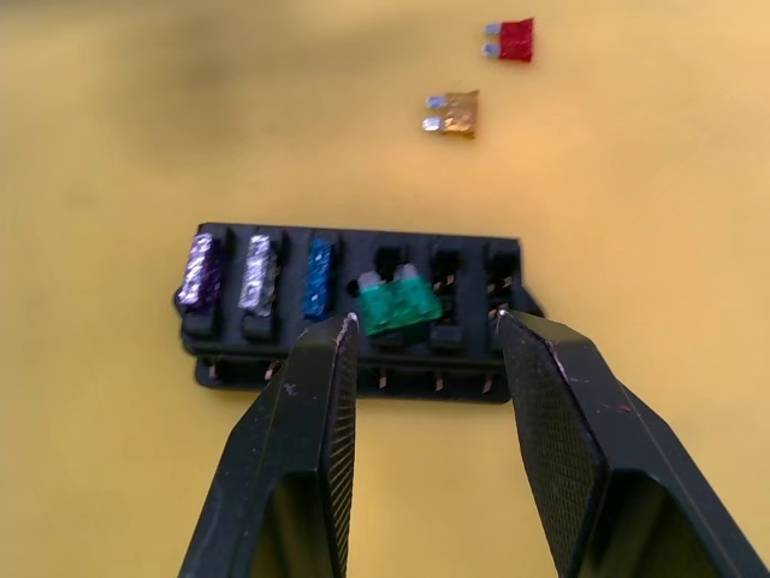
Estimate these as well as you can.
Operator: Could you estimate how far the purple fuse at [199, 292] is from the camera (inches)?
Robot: 4.6 in
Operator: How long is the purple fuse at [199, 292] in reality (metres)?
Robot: 0.020 m
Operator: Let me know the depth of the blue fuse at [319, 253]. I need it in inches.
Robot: 4.8 in
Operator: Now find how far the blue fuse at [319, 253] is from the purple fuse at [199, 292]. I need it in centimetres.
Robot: 3.1 cm
